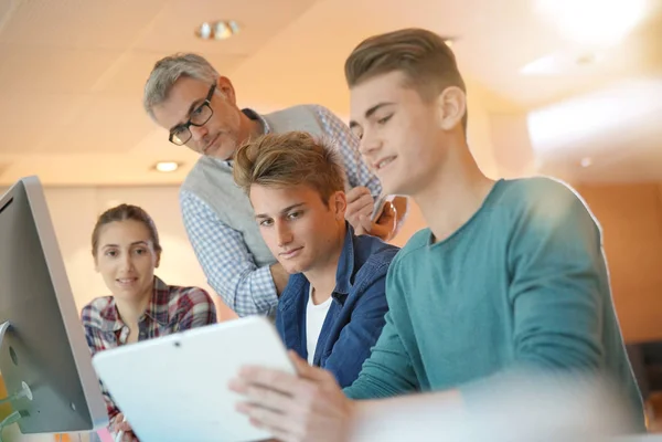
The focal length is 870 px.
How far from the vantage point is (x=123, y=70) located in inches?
84.9

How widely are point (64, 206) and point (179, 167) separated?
0.37 m

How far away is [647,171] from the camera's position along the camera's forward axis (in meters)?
1.35

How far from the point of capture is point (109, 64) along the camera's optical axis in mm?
2203

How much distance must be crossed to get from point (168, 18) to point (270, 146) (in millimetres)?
573

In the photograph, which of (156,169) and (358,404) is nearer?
(358,404)

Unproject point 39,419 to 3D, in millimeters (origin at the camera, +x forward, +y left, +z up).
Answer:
(1495, 500, -339)

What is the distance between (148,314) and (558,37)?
3.69ft

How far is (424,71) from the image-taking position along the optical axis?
52.6 inches

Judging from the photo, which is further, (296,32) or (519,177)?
(296,32)

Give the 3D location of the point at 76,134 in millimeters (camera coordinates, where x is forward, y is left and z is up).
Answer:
(2303, 671, 228)

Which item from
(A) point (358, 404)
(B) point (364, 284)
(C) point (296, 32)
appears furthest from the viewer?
(C) point (296, 32)

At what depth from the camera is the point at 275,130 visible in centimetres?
180

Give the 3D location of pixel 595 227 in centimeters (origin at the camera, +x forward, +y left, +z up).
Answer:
(123, -37, -1)

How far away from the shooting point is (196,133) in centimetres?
188

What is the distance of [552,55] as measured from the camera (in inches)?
57.0

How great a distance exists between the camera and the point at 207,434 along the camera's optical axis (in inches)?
45.8

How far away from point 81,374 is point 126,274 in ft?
2.71

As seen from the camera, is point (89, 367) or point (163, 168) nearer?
point (89, 367)

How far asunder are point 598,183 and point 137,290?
1166 millimetres

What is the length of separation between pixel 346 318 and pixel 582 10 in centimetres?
67

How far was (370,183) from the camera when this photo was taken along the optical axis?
5.40 feet

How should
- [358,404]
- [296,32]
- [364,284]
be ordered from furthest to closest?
[296,32], [364,284], [358,404]
